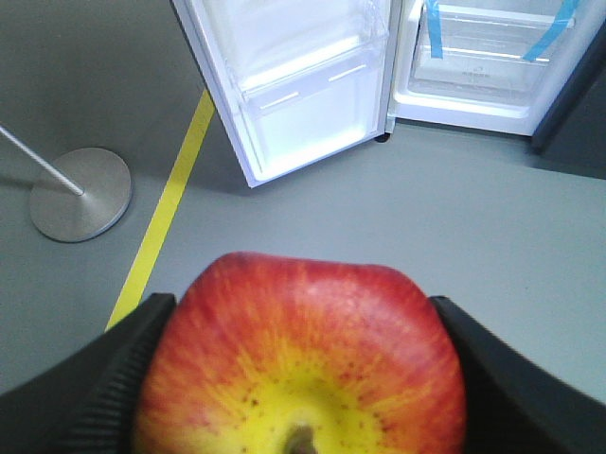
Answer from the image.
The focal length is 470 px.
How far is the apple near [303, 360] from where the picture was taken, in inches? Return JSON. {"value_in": 3.5}
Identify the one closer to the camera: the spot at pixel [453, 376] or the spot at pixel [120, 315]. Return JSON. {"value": "spot at pixel [453, 376]"}
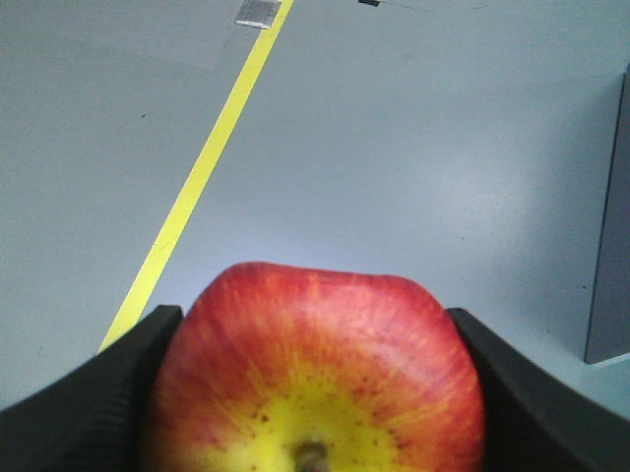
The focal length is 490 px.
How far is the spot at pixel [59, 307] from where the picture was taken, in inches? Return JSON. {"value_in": 45.9}
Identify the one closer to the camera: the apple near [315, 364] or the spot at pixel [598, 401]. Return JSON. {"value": "apple near [315, 364]"}
